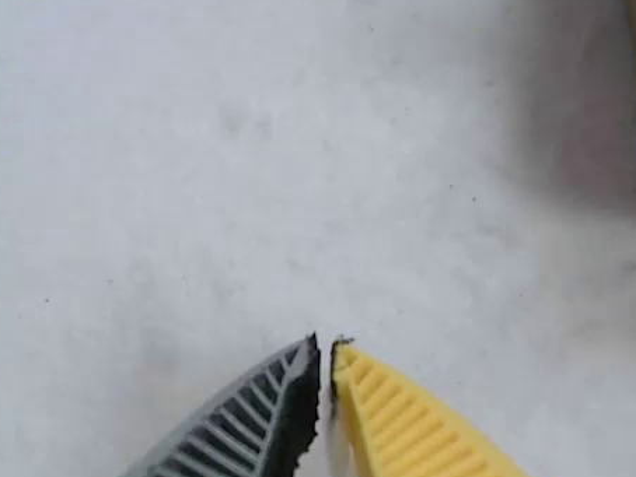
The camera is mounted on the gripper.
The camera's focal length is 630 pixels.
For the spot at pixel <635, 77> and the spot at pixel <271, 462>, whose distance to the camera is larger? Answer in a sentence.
Given the spot at pixel <635, 77> and the spot at pixel <271, 462>, the farther one from the lens is the spot at pixel <635, 77>.
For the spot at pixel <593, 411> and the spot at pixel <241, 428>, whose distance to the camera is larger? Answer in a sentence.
Given the spot at pixel <593, 411> and the spot at pixel <241, 428>, the farther one from the lens is the spot at pixel <593, 411>.
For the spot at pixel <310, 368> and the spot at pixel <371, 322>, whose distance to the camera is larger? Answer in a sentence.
Given the spot at pixel <310, 368> and the spot at pixel <371, 322>, the farther one from the lens is the spot at pixel <371, 322>.
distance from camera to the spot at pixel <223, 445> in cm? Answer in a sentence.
From the lens, the spot at pixel <223, 445> is about 10.5 centimetres away.
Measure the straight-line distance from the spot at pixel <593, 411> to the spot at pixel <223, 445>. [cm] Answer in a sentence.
In the real scene, the spot at pixel <593, 411> and the spot at pixel <223, 445> are separated by 9.4 centimetres, point to point.
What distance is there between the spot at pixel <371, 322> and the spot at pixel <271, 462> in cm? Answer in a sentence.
A string stretched from the spot at pixel <371, 322> to the spot at pixel <271, 462> would measure 8.5 centimetres.
